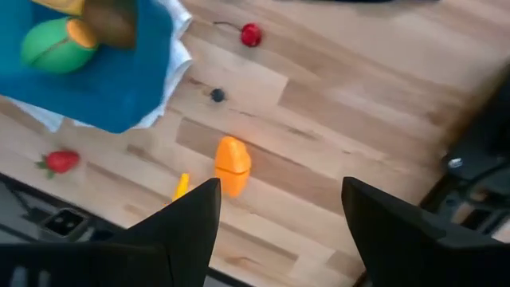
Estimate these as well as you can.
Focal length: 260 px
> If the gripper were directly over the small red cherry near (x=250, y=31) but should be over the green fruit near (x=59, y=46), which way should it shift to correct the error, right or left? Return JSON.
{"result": "left"}
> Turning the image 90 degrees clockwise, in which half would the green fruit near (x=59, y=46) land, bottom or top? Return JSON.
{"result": "top"}
